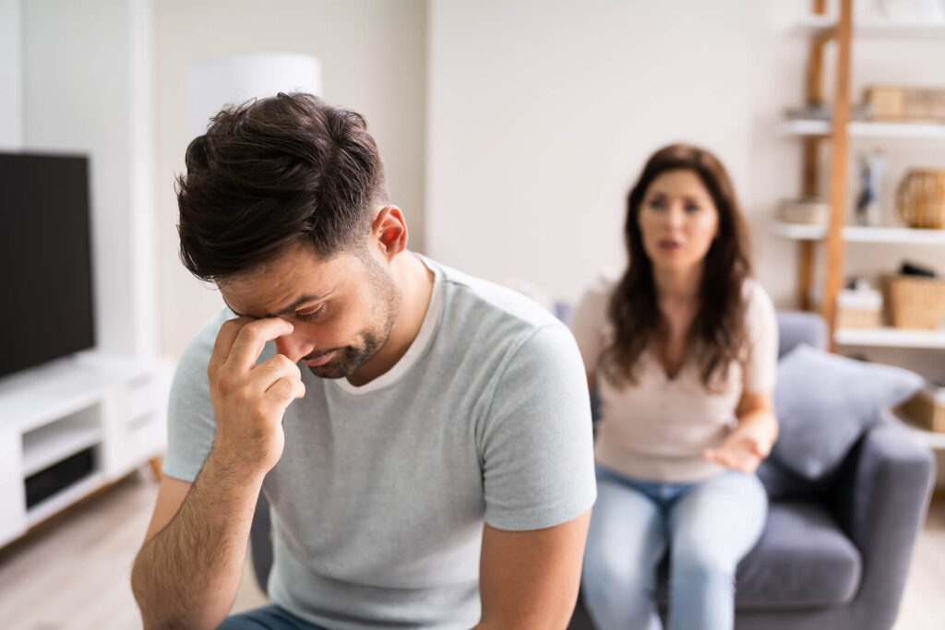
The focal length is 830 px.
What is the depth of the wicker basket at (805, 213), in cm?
297.2
